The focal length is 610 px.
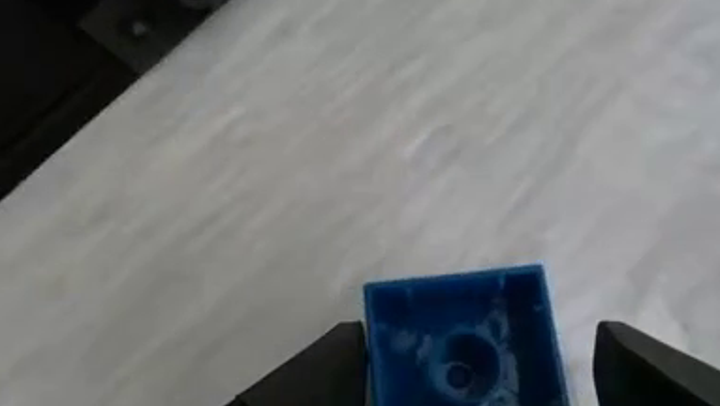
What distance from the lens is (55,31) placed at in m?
0.16

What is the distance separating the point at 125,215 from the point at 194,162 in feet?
0.06

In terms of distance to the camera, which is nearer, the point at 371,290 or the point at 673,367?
the point at 673,367

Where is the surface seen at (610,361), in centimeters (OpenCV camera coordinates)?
(4.0, 2.5, 9.2)

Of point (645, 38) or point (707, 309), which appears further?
point (645, 38)

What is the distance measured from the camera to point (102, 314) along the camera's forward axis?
133mm

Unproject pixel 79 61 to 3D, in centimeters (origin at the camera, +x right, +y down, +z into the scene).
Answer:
(-6.8, -3.4, 15.8)

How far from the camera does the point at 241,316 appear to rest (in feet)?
0.43

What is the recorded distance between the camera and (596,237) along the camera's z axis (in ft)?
0.42

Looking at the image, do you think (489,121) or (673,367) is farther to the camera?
(489,121)

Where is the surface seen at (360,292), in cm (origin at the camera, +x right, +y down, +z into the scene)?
(0.0, 1.9, 13.0)

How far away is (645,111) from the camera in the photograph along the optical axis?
141 millimetres

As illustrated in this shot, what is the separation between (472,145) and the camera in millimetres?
141

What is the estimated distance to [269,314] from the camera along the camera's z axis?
0.425 ft

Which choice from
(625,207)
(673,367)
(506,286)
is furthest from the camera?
(625,207)

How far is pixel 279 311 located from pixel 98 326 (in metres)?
0.04

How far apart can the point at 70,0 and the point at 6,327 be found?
0.273ft

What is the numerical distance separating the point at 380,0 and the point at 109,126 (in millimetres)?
73

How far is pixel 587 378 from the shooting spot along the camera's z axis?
11.8 centimetres

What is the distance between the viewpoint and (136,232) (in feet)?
0.46

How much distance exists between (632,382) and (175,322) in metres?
0.09

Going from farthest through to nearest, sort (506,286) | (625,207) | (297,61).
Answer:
(297,61) → (625,207) → (506,286)

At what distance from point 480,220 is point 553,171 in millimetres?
21
